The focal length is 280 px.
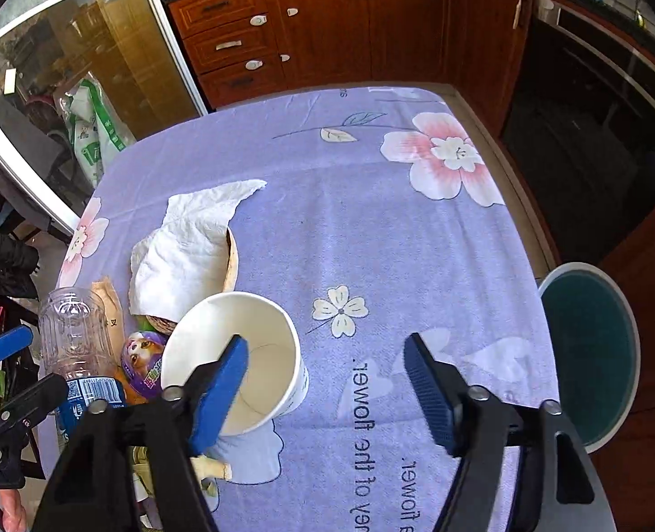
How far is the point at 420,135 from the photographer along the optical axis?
293 millimetres

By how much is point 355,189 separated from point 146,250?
203 millimetres

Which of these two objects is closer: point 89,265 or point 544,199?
point 89,265

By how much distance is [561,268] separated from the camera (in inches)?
9.54

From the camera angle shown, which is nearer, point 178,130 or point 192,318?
point 192,318

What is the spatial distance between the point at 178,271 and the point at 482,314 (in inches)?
9.80

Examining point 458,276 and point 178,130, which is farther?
point 178,130

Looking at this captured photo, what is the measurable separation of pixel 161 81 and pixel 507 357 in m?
1.35

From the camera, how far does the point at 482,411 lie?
0.200 feet

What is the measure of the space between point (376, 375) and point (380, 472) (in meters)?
0.07

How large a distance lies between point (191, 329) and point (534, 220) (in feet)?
3.14

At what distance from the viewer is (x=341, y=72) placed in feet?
3.53

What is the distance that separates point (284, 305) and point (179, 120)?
4.075ft

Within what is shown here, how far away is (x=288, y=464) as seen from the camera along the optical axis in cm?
15.5

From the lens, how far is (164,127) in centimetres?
89.4

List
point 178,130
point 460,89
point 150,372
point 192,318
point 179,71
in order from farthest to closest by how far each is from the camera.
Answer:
point 460,89, point 179,71, point 178,130, point 150,372, point 192,318

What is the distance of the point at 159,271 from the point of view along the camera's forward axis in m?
0.21

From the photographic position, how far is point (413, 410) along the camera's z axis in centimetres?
16.5

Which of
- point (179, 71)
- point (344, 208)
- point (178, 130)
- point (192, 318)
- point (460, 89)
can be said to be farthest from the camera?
point (460, 89)

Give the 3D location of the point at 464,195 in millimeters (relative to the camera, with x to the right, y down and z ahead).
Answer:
(135, -70, 245)

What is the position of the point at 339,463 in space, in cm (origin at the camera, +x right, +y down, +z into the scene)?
(0.9, 13.3, 15.3)

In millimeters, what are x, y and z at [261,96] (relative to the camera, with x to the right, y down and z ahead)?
(-326, -844, 1165)

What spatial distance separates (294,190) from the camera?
0.27m
